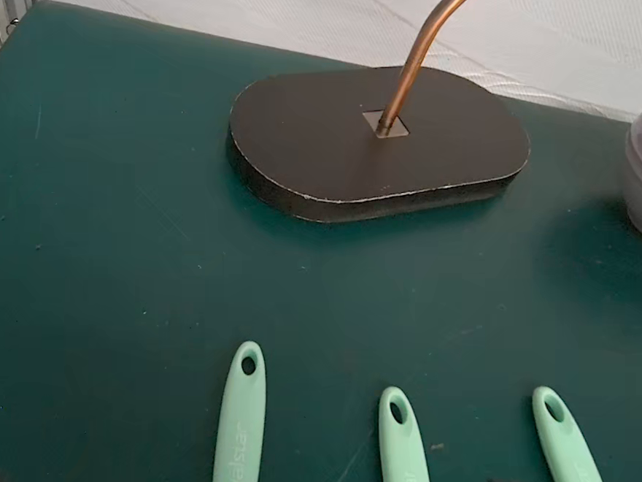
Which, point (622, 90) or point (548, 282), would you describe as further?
point (622, 90)

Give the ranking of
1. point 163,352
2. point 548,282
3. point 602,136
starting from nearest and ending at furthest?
point 163,352 → point 548,282 → point 602,136

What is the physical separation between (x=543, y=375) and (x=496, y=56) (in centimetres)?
24.4

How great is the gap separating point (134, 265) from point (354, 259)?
0.402ft

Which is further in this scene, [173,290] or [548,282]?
[548,282]

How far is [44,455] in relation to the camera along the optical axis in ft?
0.592

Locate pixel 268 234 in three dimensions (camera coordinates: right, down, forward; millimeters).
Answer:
(-33, -3, 280)

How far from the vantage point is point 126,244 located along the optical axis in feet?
0.822

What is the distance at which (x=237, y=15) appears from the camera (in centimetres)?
39.2

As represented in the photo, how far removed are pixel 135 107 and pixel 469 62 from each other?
26.6 cm

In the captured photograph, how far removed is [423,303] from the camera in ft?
0.922

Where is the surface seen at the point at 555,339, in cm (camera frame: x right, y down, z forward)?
(12.3, 5.0, 29.0)

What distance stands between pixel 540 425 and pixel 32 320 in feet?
0.794

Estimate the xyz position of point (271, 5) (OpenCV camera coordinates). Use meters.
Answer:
(-0.043, -0.174, 0.385)

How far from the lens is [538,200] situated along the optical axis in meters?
0.365

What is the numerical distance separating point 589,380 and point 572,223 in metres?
0.114

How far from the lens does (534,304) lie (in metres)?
0.302

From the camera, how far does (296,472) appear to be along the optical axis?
207mm

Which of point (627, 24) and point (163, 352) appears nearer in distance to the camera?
point (163, 352)

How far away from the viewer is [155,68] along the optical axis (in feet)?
1.156

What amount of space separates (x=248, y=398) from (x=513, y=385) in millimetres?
137

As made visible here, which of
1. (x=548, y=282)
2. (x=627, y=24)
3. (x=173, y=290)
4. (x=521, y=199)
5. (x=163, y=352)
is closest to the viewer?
(x=163, y=352)

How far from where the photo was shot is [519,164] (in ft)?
1.148
